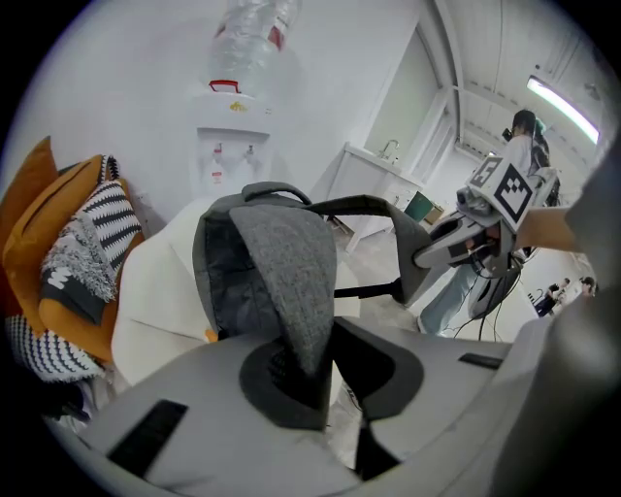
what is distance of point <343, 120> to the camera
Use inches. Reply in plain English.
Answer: From the lens, point <343, 120> is about 33.2 inches away.
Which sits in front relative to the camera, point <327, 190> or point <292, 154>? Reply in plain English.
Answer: In the comparison between point <327, 190> and point <292, 154>, the closer to the camera is point <292, 154>.
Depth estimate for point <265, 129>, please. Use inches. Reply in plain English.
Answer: The z-distance from the camera to point <265, 129> is 15.9 inches.
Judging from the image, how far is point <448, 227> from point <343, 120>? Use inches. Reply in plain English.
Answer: distance from point <448, 227> to point <343, 120> is roughly 42.2 inches
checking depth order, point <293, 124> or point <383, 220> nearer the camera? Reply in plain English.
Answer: Of point <293, 124> and point <383, 220>, the camera is closer to point <293, 124>.
